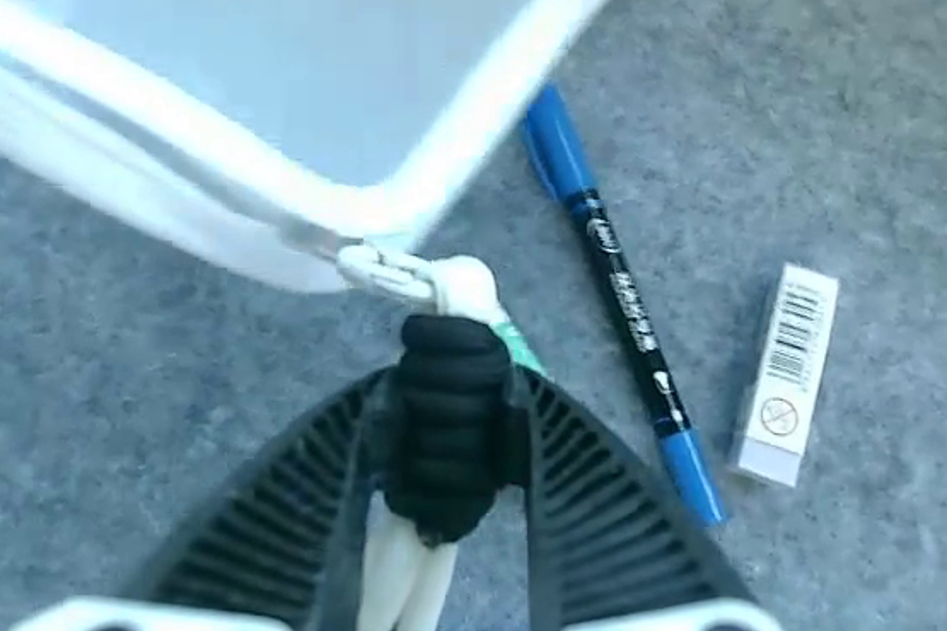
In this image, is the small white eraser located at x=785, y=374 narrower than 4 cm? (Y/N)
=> Y
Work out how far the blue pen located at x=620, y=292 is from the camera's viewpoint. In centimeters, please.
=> 22.1 cm
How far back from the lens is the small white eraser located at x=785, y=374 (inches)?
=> 8.4 in
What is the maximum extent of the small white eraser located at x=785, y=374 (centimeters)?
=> 6.0 cm
